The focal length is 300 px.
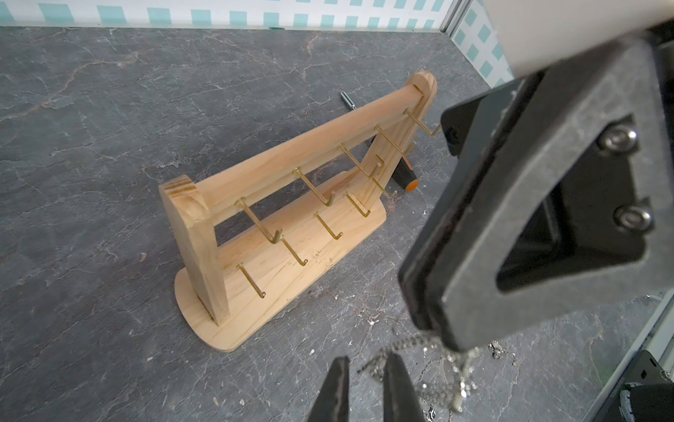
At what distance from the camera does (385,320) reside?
34.0 cm

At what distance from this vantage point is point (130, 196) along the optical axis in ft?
1.110

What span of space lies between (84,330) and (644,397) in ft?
1.965

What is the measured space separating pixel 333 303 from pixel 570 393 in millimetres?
319

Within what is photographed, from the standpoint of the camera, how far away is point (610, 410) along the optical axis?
0.346 meters

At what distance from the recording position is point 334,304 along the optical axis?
0.334m

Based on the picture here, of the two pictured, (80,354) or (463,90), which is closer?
(80,354)

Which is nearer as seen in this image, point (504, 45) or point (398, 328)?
point (504, 45)

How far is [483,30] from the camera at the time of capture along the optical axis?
2.366 feet

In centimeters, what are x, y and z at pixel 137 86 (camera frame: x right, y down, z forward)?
(-25.2, -14.9, 41.0)

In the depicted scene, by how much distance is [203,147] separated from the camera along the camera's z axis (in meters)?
0.391

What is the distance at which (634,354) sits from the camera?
1.334ft

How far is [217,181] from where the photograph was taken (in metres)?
0.165

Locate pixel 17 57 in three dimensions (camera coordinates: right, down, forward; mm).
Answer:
(-365, -165, 383)

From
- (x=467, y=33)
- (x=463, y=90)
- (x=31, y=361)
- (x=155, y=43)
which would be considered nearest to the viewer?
(x=31, y=361)

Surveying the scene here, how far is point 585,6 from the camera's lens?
8.0cm

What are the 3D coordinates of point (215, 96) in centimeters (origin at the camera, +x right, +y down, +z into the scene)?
(-16.6, -15.0, 43.6)

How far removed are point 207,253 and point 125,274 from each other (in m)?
0.180

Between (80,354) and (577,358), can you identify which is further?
(577,358)

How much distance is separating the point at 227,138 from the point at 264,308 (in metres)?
0.217

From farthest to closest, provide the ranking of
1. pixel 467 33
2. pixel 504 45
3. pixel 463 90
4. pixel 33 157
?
pixel 467 33
pixel 463 90
pixel 33 157
pixel 504 45

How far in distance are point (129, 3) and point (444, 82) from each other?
22.09 inches

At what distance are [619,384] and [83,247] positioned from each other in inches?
25.40
